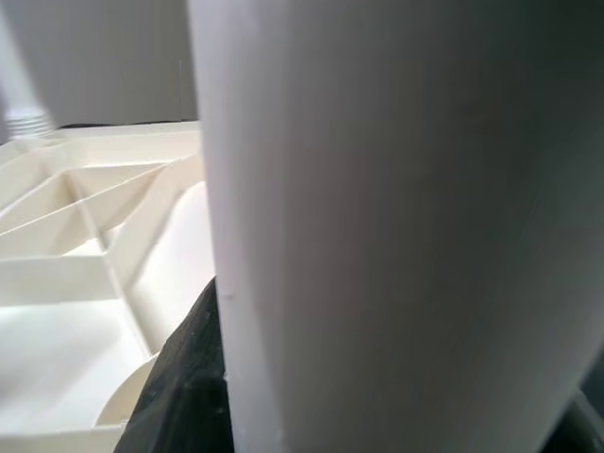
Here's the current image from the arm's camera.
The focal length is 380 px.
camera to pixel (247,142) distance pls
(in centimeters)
8.2 centimeters.
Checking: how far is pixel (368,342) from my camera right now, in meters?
0.072 meters.
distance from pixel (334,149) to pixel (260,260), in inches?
1.0 inches.
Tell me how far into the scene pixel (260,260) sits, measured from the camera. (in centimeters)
7.0 centimeters.
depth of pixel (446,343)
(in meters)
0.071 meters.
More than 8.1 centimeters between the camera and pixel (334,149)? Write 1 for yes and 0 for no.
0
